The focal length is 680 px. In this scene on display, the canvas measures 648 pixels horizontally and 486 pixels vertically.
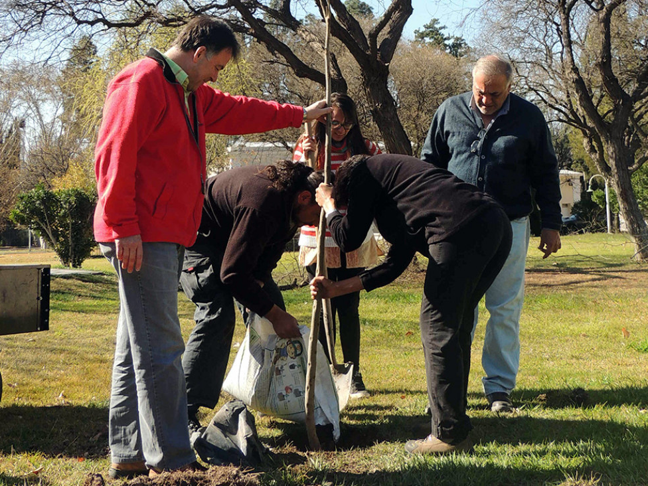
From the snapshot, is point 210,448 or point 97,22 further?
point 97,22

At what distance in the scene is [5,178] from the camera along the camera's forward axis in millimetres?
44185

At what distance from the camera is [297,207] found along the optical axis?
11.8 feet

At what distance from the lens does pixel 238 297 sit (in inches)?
138

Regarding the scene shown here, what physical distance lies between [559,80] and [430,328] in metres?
15.3

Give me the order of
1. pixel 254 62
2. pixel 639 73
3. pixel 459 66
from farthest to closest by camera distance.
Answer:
pixel 459 66
pixel 254 62
pixel 639 73

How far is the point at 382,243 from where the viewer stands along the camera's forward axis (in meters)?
16.7

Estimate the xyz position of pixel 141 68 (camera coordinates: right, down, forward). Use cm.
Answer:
(-76, -72, 287)

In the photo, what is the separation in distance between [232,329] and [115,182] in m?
1.34

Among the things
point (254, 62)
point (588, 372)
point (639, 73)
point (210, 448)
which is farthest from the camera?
point (254, 62)

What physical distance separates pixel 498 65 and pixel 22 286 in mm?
3183

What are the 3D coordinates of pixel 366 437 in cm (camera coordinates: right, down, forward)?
(23, 107, 377)

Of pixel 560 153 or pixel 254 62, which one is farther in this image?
pixel 560 153

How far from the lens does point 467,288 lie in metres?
3.26

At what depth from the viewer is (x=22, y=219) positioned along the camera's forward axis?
1747 cm

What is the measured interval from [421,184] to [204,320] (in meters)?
1.38

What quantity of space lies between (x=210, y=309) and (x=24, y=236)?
48035mm

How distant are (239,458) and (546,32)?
14548 mm

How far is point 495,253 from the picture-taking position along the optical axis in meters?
3.39

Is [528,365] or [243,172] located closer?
[243,172]

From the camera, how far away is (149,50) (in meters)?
3.06

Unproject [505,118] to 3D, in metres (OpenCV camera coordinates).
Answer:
(1.14, -0.78, 4.24)

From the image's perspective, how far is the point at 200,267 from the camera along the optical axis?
3.75m
